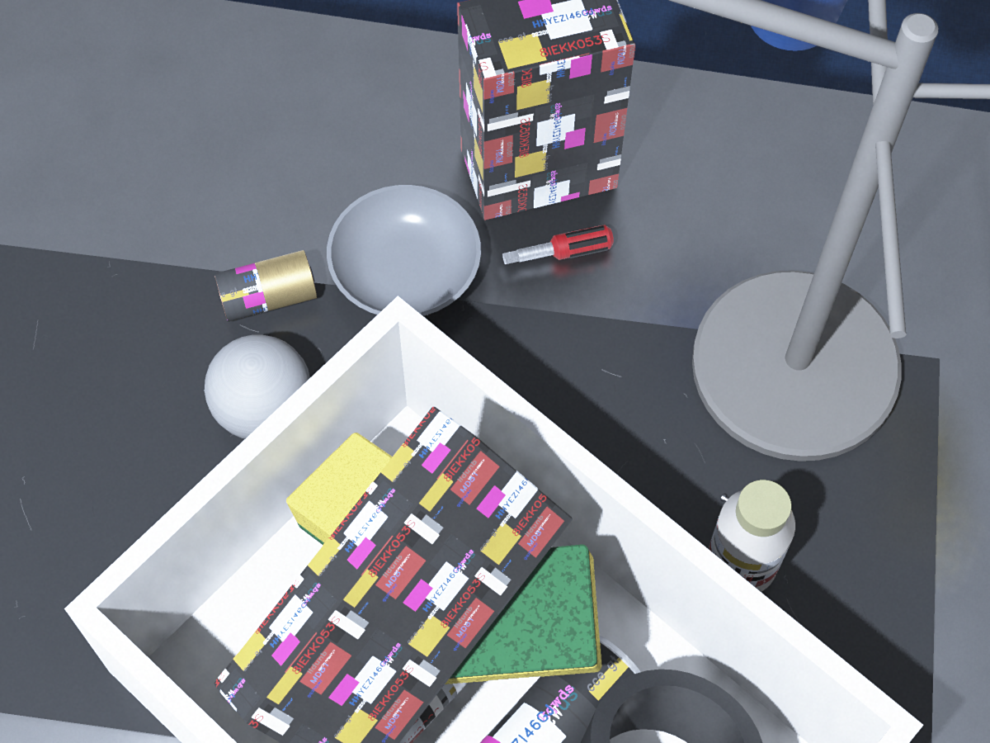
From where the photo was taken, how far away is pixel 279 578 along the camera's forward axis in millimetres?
1038

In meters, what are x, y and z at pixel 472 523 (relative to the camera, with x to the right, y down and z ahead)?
(-0.012, 0.078, 0.857)

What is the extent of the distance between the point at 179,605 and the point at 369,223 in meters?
0.297

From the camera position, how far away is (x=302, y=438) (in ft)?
3.232

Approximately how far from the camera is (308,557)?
3.425 feet

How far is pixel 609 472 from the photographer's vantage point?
943 mm

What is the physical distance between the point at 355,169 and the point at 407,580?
1.364 ft

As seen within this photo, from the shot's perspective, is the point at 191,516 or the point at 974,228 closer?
the point at 191,516

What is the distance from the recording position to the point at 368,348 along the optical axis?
977mm

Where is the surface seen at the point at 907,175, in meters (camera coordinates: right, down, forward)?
(0.288, -0.137, 1.177)

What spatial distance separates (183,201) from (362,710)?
44.6 centimetres

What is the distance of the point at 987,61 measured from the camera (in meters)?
2.124

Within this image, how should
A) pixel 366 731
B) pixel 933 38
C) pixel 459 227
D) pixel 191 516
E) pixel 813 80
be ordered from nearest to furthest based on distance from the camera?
pixel 933 38
pixel 366 731
pixel 191 516
pixel 459 227
pixel 813 80

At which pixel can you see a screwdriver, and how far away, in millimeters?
(567, 245), 1131 millimeters

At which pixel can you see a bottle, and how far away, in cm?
(755, 532), 96.2 cm

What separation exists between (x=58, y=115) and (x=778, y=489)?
1.909 ft

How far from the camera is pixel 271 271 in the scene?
1.100 m

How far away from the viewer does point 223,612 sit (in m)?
1.028

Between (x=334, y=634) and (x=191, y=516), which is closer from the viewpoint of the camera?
(x=334, y=634)
